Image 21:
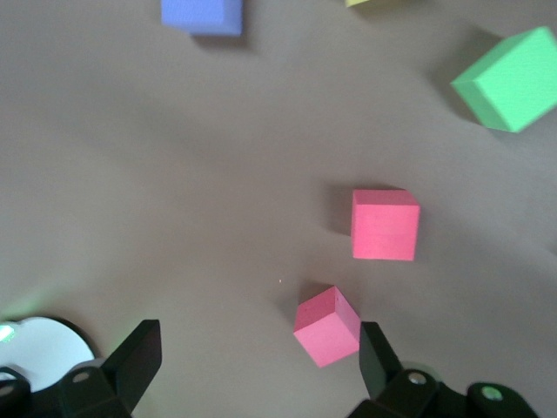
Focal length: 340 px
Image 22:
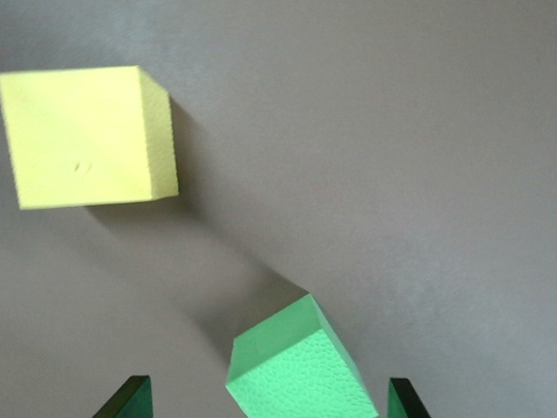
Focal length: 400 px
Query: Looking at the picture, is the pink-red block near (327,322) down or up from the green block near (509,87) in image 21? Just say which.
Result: Down.
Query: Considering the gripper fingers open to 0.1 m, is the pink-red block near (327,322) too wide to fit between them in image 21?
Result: No.
